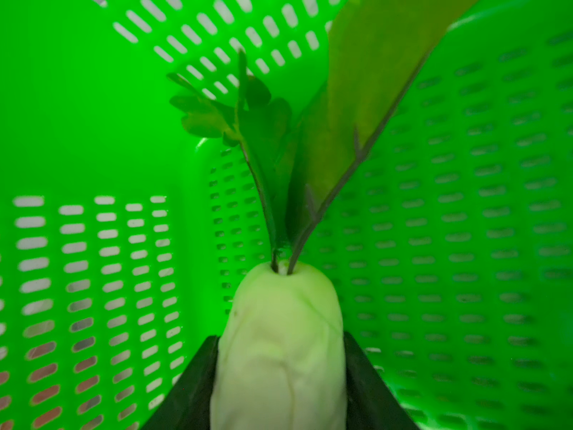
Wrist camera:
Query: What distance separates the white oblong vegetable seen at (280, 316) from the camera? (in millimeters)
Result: 74mm
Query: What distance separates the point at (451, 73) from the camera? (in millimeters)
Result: 87mm
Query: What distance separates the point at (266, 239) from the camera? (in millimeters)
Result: 120mm
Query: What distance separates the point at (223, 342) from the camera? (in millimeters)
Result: 79mm
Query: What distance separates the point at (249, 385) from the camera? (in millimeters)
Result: 69mm
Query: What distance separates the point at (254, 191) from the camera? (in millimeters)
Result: 122mm
